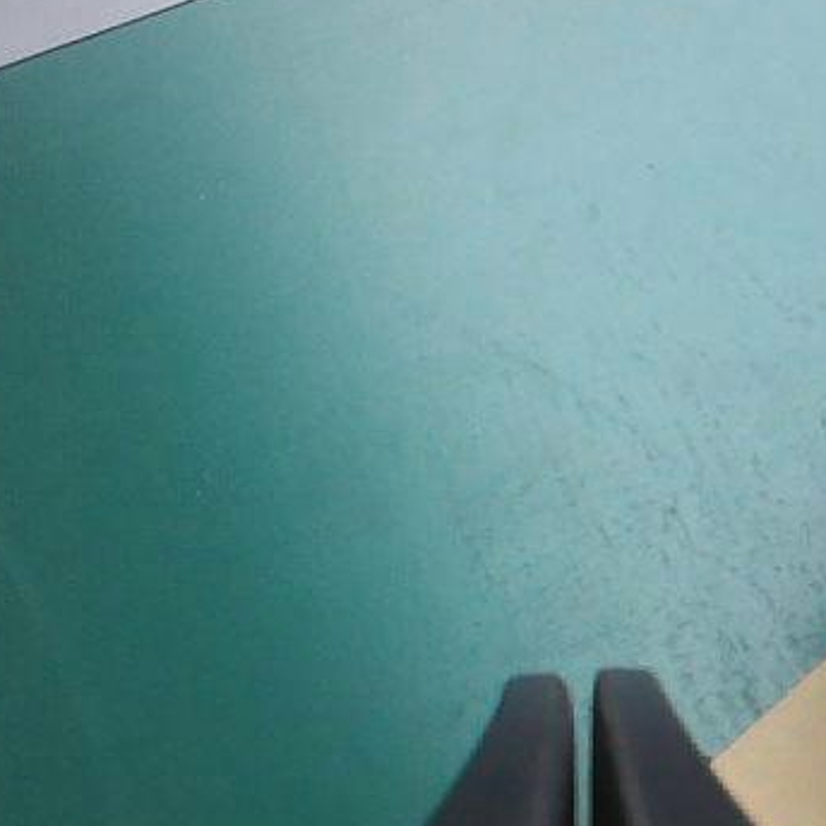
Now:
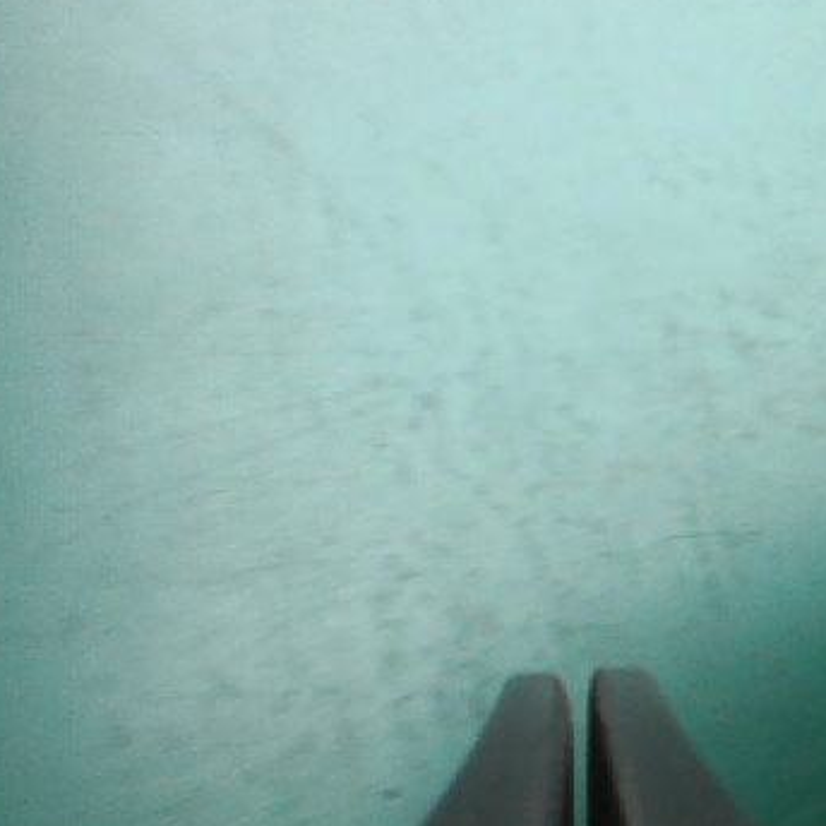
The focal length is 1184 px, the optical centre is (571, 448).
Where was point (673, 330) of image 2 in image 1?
[824, 422]
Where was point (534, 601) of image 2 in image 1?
[762, 629]
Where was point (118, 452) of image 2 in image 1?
[492, 589]
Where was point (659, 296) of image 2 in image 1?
[809, 401]
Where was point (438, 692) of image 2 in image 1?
[712, 698]
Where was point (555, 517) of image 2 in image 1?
[766, 570]
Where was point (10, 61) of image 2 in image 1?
[379, 368]
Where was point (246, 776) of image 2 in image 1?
hidden
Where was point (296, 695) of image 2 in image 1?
hidden
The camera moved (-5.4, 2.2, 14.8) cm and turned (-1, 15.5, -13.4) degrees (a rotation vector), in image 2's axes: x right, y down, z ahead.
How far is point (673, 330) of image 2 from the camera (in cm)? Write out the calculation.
Same point in image 1: (824, 422)
Lens distortion: small
Without the rotation = (824, 422) rotated by (1, -15.5, 13.4) degrees = (504, 423)
Disparity in x = 504 − 673 = -169 px
Pixels from centre = 504 − 571 = -67 px
Depth = (focal length × move right − pixels from centre × move ahead) ÷ disparity = (1184 × (-5.4) − (-67) × 14.8) ÷ (-169) = (-6393.6 − (-991.6)) ÷ (-169) = -5402 ÷ (-169) = 32.0 cm
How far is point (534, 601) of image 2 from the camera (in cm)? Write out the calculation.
Same point in image 1: (762, 629)
Lens distortion: small
Without the rotation = (762, 629) rotated by (1, -15.5, 13.4) degrees = (398, 609)
Disparity in x = 398 − 534 = -136 px
Pixels from centre = 398 − 571 = -173 px
Depth = (focal length × move right − pixels from centre × move ahead) ÷ disparity = (1184 × (-5.4) − (-173) × 14.8) ÷ (-136) = (-6393.6 − (-2560.4)) ÷ (-136) = -3833.2 ÷ (-136) = 28.2 cm
